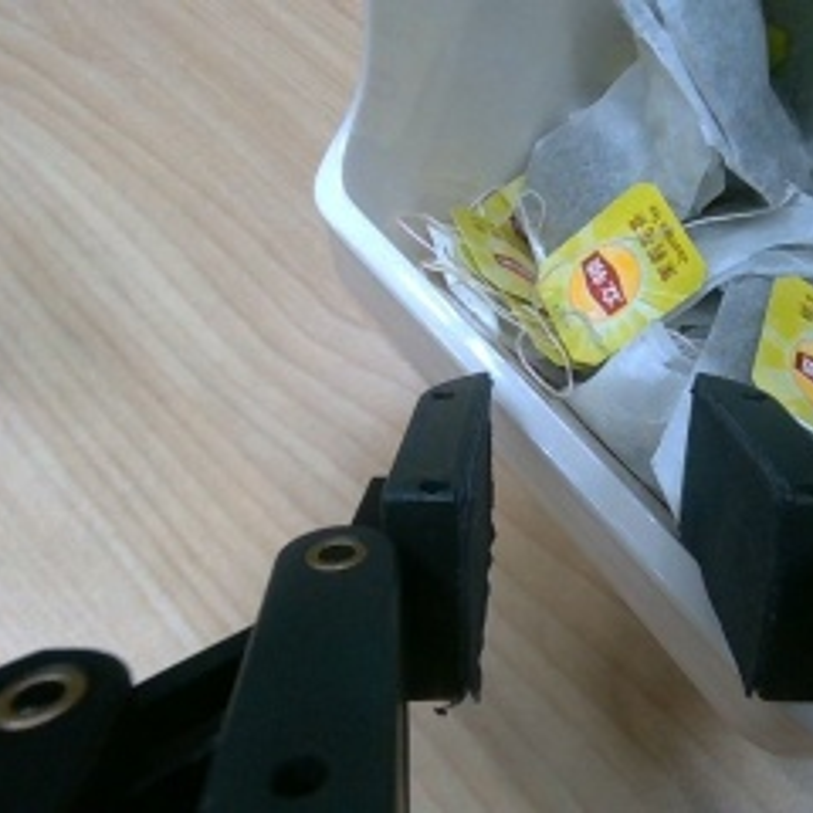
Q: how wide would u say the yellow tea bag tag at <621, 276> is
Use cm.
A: 3.4 cm
